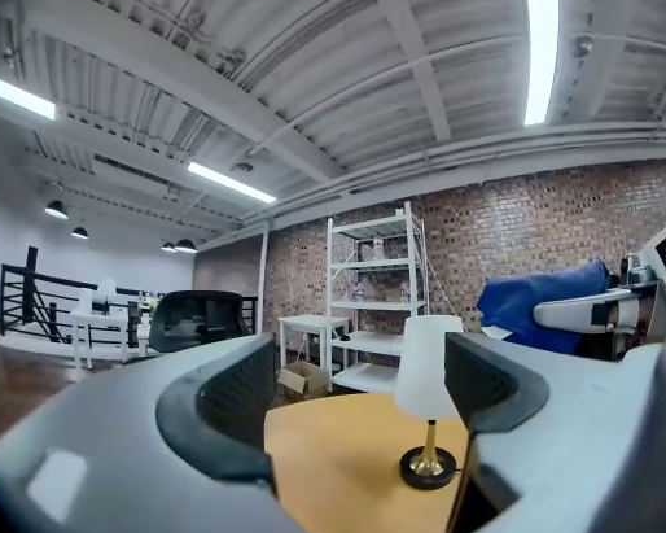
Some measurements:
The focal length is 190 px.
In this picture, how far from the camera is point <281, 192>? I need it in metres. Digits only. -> 3.46
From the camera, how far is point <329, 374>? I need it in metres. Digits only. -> 2.00
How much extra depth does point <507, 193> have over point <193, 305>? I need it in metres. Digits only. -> 1.09
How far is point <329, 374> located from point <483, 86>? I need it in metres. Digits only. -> 3.28
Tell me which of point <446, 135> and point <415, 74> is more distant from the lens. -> point <446, 135>
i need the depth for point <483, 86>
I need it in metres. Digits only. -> 1.02
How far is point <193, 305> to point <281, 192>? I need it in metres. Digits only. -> 3.33
